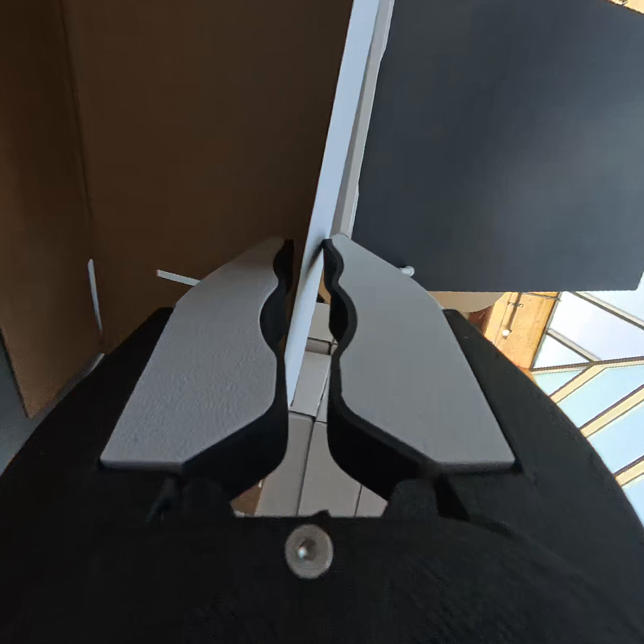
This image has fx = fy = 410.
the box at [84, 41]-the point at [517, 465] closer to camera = point at [517, 465]
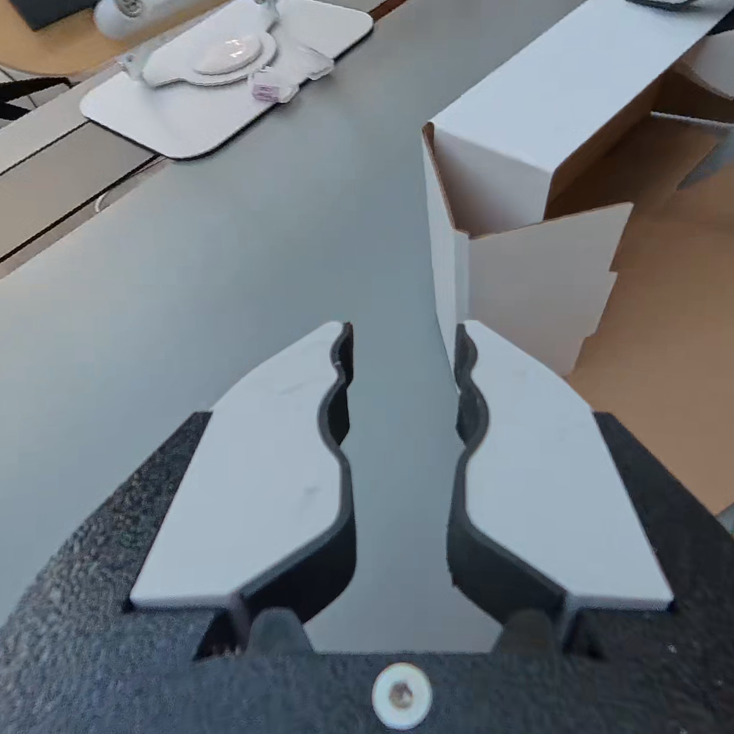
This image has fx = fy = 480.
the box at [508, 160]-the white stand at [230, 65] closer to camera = box
